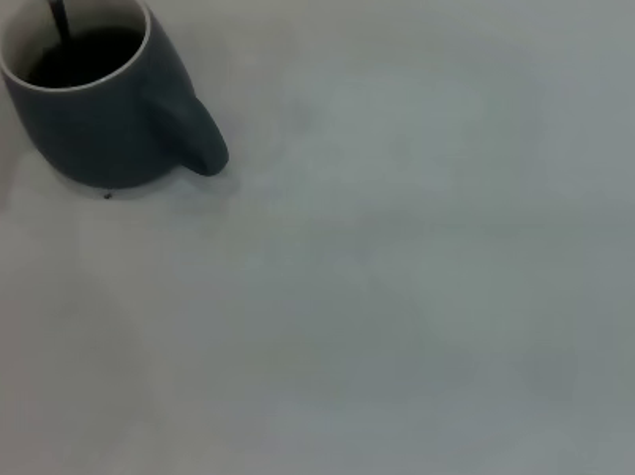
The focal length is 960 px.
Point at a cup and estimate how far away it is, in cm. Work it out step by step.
Location: (116, 131)
Endpoints: (31, 136), (177, 56)
Size in the image = sqrt((177 - 31)**2 + (136 - 56)**2) = 166 px
Physical size ~ 9.5 cm
Distance from the camera = focal length * physical size / size in the image = 960 * 9.5 / 166 = 54.9 cm
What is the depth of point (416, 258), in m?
0.545
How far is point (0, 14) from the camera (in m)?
0.636
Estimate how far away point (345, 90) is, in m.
0.604
